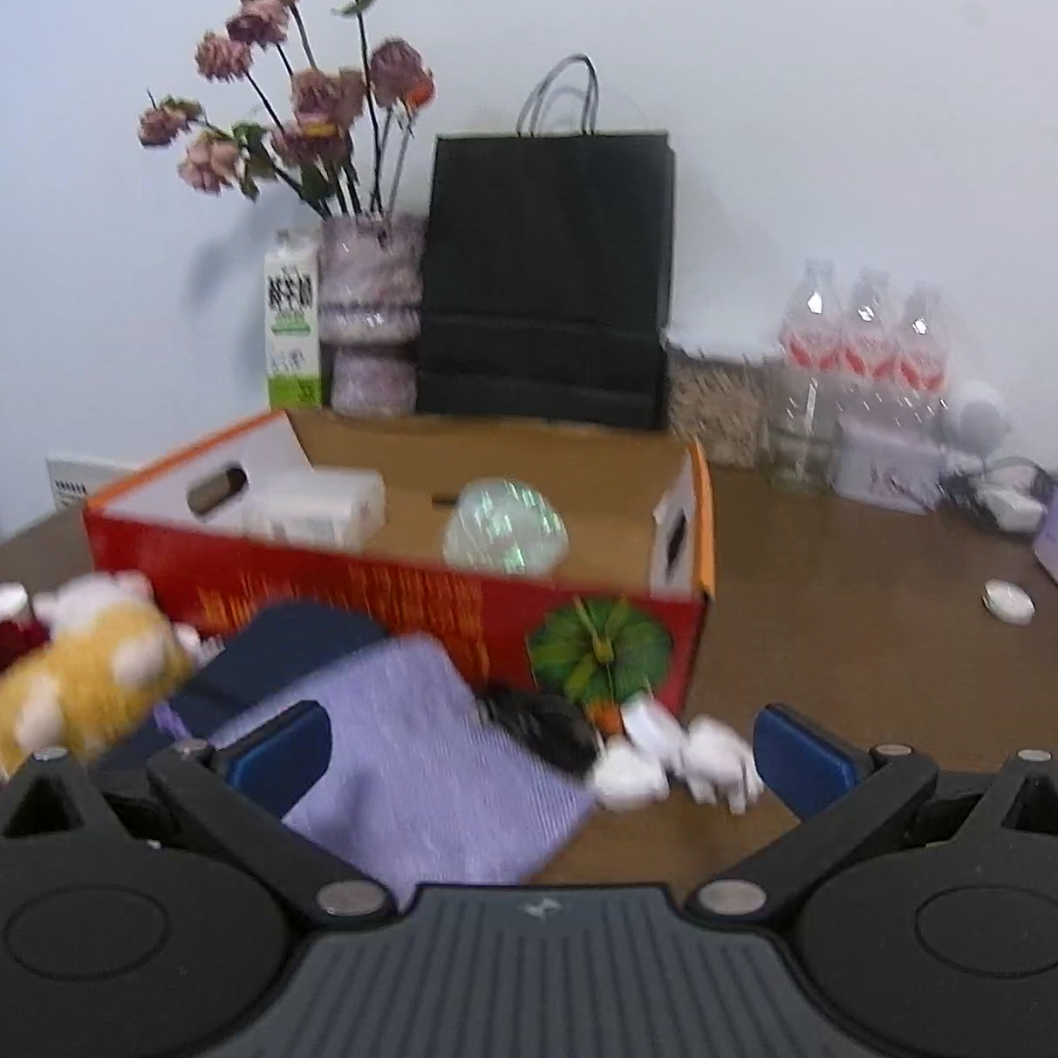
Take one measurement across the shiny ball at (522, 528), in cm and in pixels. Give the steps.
Real size ≈ 6.6 cm
Endpoints: (448, 519), (566, 534)
Apparent size = √((566 − 448)² + (534 − 519)²) = 119 px
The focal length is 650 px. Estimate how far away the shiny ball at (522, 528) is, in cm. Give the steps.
Distance from the camera = focal length × real size / apparent size = 650 × 6.6 / 119 = 36.1 cm
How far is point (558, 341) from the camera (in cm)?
62.6
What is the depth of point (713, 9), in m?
0.517
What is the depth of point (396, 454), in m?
0.495
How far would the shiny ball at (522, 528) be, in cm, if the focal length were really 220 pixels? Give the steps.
Distance from the camera = focal length × real size / apparent size = 220 × 6.6 / 119 = 12.2 cm
